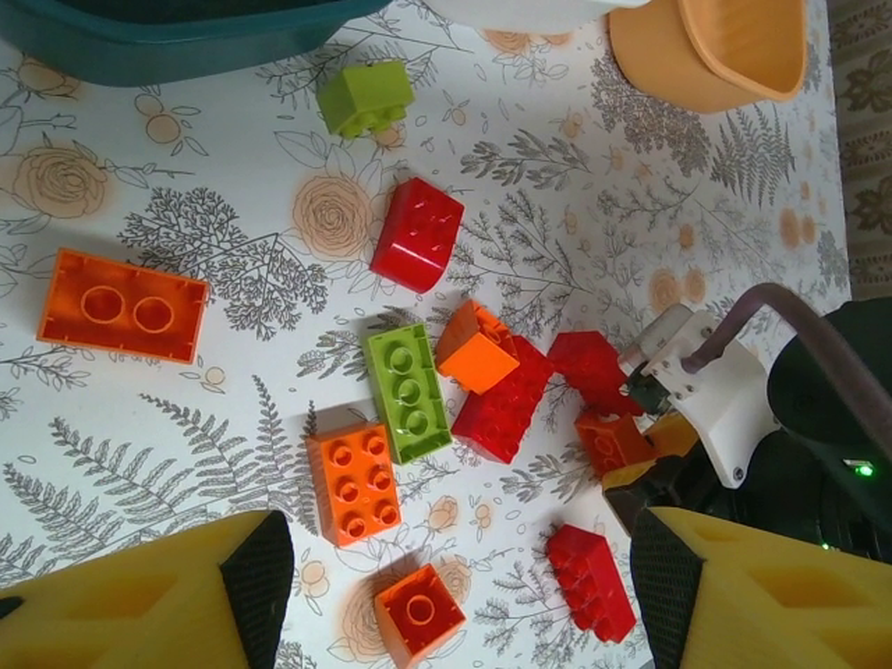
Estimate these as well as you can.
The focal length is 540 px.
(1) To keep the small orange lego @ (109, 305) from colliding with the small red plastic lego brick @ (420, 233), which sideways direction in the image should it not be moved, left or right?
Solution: right
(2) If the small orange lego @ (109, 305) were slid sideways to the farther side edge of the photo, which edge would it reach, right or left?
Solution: right
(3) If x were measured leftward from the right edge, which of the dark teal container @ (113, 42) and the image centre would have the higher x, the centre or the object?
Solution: the object
